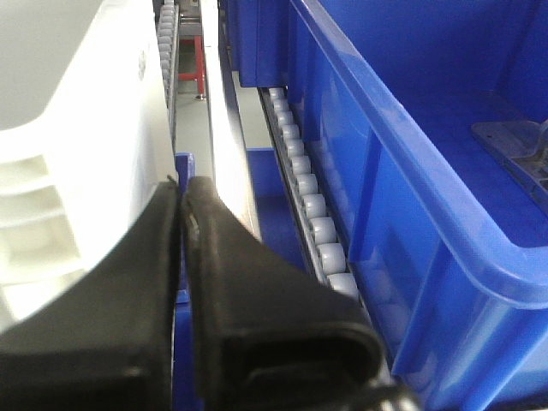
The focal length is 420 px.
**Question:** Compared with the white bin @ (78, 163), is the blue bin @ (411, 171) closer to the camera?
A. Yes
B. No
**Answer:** B. No

